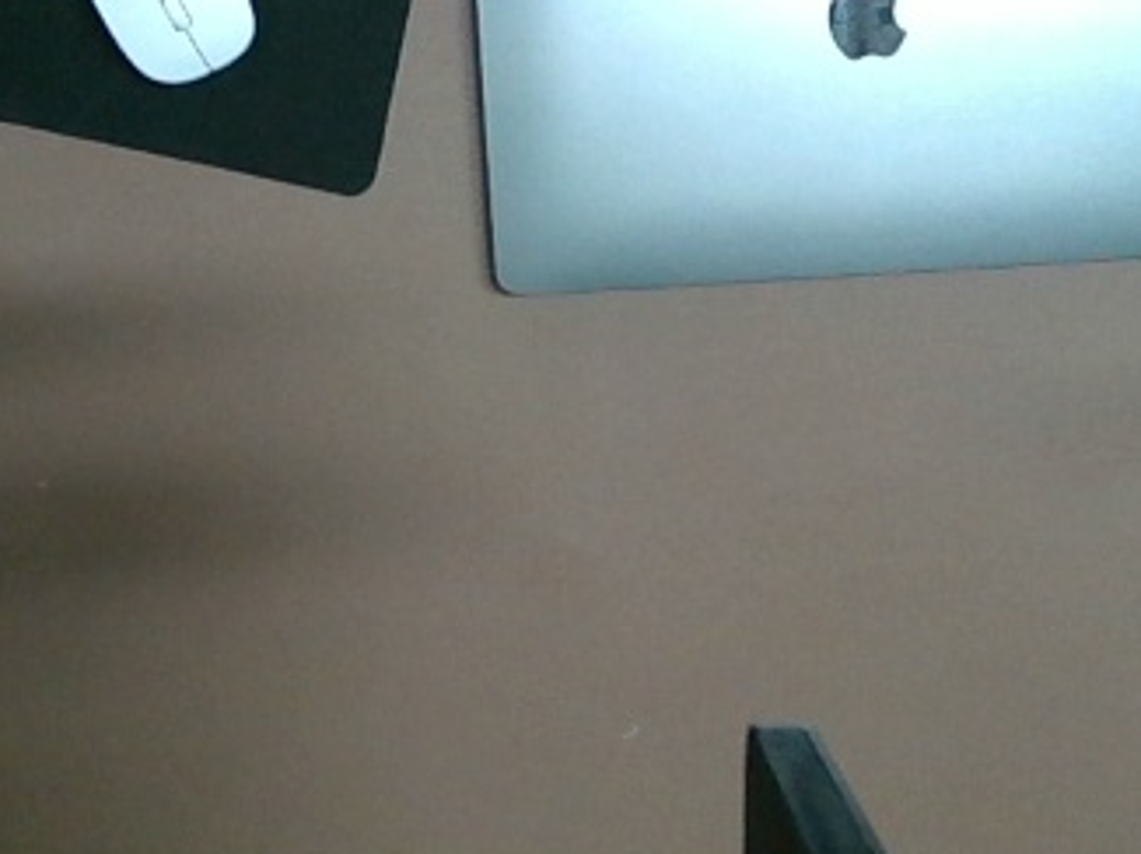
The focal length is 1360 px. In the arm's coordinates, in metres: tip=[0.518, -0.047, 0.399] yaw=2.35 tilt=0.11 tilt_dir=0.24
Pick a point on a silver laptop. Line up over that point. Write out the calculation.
Silver laptop: pixel (866, 5)
Where the gripper would land: (466, 226)
Gap right in the picture ≈ 0.159 m
Gap up in the picture ≈ 0.085 m
Picture right, in the arm's axes = (cos(yaw), sin(yaw)) = (cos(2.35), sin(2.35)) = (-0.703, 0.711)
Picture up, in the arm's axes = (-sin(yaw), cos(yaw)) = (-0.711, -0.703)
Move = gap right × picture right + gap up × picture up = 0.159 × (-0.703, 0.711) + 0.085 × (-0.711, -0.703) = (-0.172, 0.053) m
Target = tip + move = (0.518, -0.047) + (-0.172, 0.053) = (0.346, 0.006) m
Length of the move = √((-0.172)² + 0.053²) = 0.180 m
Lined up before the move (within 0.02 m)? 0.180 ≥ 0.02, so no
